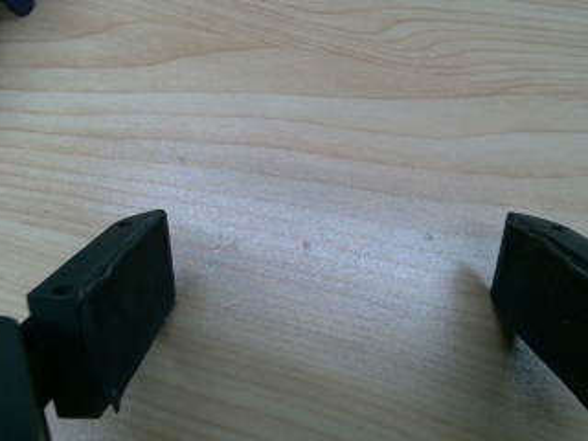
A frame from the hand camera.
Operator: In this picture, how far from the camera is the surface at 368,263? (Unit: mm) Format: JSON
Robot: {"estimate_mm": 104}
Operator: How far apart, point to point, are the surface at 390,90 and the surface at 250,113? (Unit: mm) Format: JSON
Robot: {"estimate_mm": 47}
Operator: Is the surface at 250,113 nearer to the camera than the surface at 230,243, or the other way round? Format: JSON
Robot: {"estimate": "surface at 230,243"}
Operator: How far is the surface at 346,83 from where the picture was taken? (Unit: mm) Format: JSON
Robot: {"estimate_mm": 133}
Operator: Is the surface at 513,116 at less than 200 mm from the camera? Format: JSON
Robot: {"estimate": true}
